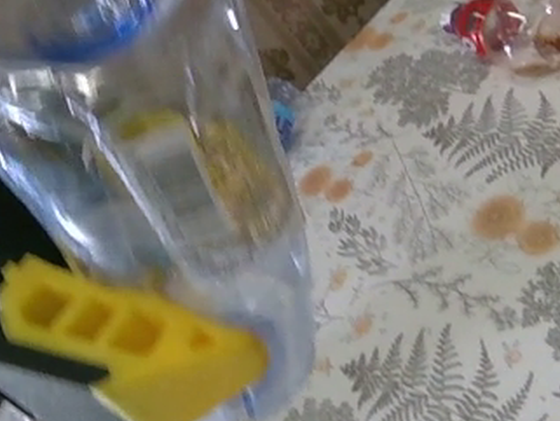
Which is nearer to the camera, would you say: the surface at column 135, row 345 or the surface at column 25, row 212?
The surface at column 135, row 345.

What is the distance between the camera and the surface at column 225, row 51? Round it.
11 centimeters.

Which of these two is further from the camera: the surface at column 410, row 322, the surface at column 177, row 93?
The surface at column 410, row 322.

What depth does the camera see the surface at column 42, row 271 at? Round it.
17 centimeters.

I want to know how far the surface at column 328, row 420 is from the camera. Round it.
50 centimeters.

